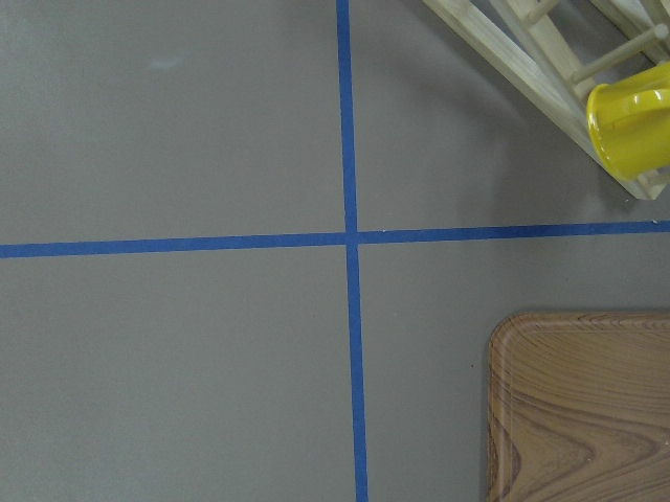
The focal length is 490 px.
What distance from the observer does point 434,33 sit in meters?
0.396

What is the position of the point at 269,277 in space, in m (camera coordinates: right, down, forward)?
(-0.052, 0.020, 0.389)

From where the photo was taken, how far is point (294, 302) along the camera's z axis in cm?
39.1

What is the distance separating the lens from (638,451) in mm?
403

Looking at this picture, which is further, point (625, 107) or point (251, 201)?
point (251, 201)

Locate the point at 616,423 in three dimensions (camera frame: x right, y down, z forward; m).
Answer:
(0.233, 0.141, 0.401)

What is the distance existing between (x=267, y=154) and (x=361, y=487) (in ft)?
0.928

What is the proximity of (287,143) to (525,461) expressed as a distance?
32.1 cm

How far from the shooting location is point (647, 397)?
1.324 ft

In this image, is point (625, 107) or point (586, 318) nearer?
point (625, 107)

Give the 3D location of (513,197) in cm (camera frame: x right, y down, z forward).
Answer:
(14.9, -4.7, 40.5)

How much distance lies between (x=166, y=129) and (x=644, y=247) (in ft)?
1.343

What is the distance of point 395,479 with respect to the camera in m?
0.402

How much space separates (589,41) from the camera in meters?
0.409

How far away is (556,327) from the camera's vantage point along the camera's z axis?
0.396 metres

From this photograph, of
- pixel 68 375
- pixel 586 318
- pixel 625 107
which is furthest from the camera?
pixel 586 318

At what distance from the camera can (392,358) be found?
0.399m

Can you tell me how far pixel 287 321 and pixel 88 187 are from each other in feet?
0.610

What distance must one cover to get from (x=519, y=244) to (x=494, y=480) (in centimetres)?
19.5

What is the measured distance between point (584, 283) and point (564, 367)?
0.073 metres

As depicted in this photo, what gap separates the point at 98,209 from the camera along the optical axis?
0.376m

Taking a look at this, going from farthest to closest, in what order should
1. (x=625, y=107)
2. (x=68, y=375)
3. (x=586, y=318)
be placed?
(x=586, y=318)
(x=68, y=375)
(x=625, y=107)
